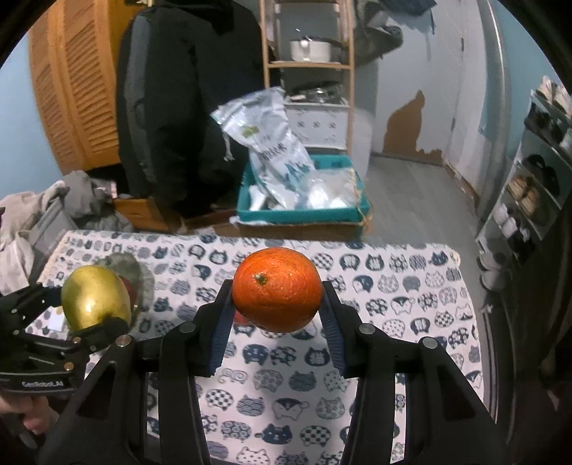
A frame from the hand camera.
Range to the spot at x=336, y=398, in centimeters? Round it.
24 cm.

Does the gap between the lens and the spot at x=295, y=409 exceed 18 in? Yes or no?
No.

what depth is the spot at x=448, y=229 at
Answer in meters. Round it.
0.94 m.

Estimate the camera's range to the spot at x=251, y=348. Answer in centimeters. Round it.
32 cm.

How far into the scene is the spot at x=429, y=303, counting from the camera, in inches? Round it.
13 in.

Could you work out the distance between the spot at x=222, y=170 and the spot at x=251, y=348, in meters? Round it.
0.54 m.

